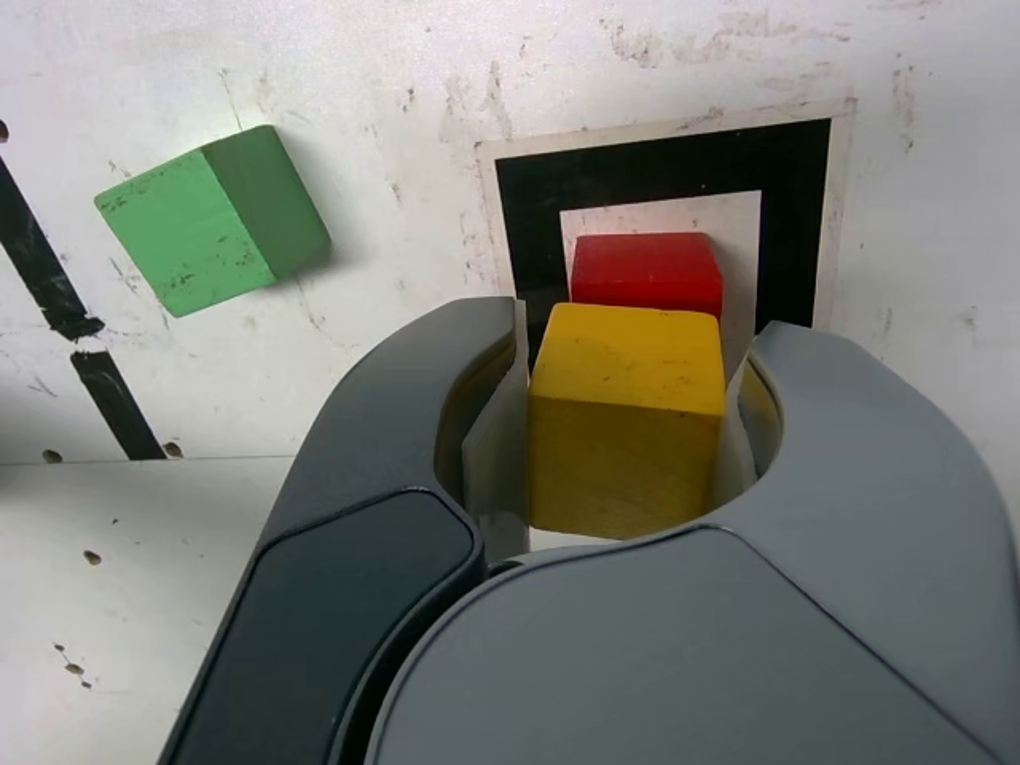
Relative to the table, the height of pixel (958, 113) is 0 cm.
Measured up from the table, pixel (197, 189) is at 4 cm.
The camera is 20 cm above the table.
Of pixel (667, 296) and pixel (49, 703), pixel (667, 296) is higher.
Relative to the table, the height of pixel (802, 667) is 16 cm.
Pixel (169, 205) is 4 cm above the table.
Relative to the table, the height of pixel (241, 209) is 4 cm.
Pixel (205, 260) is 4 cm above the table.
